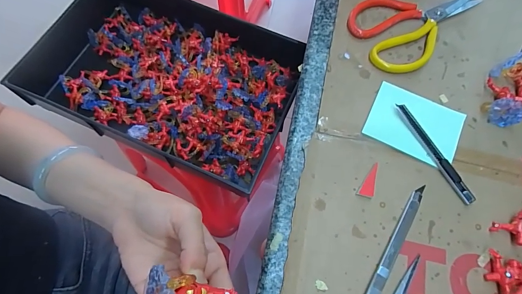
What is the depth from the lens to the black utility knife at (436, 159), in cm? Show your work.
Edge pixels: (398, 103), (472, 204)
Physical size across the line of sight ≈ 13.3 cm
Apparent size = √((472 − 398)² + (204 − 103)²) = 125 px
Focal length ≈ 300 px
Distance from the camera = focal length × physical size / apparent size = 300 × 13.3 / 125 = 31.9 cm
